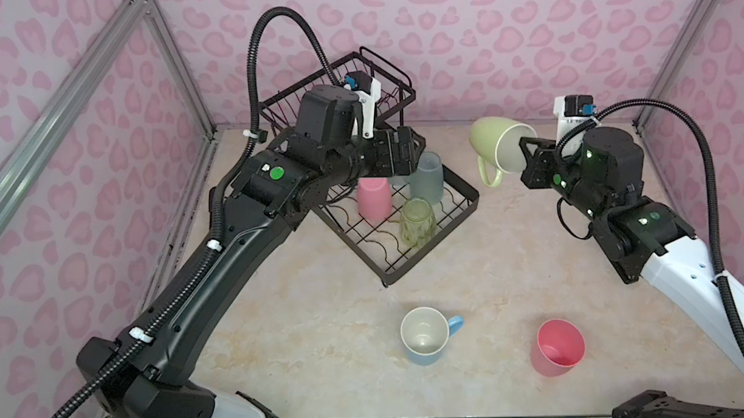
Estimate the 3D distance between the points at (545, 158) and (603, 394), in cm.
47.1
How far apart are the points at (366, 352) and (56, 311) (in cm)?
52.5
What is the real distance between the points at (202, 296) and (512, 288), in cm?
67.3
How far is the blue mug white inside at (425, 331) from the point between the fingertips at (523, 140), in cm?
40.5
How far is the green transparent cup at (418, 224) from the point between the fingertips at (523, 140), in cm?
28.3
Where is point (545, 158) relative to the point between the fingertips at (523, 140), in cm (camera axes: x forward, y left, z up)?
-10.3, -0.5, -3.2
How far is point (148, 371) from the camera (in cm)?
39.3
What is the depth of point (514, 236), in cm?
101.8
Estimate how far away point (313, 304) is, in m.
0.918
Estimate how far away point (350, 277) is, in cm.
95.7
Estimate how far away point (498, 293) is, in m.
0.929
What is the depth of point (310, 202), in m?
0.498
